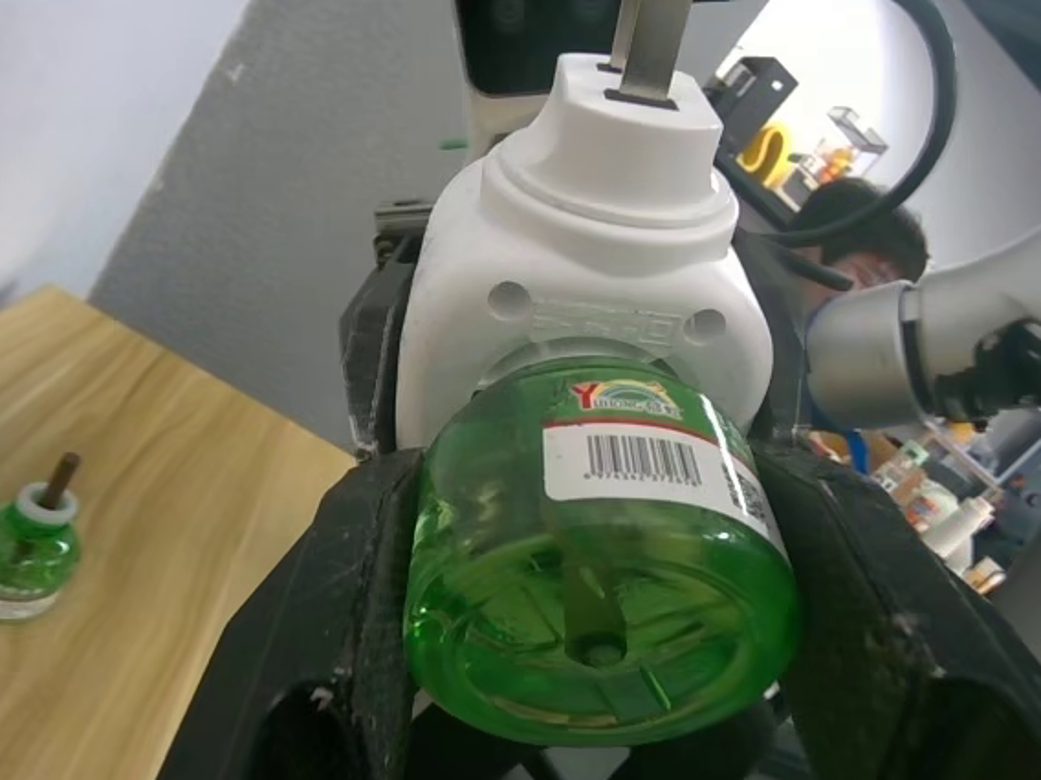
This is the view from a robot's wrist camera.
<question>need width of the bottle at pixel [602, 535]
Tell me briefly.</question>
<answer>That'd be about 3.8 cm.</answer>
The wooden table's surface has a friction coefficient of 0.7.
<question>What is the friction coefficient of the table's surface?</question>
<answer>It is 0.7.</answer>
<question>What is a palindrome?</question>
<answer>A palindrome is a word or phrase that reads the same forwards and backwards.</answer>
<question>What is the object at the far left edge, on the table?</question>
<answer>It is a small bottle of liquid with a dark stick poking out of its top.</answer>
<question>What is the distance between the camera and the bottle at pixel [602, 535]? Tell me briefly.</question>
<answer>6.8 cm, roughly.</answer>
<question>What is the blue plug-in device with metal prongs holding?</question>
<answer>The device is white, not blue; it holds a bottle of liquid.</answer>
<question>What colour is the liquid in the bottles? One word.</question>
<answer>Green</answer>
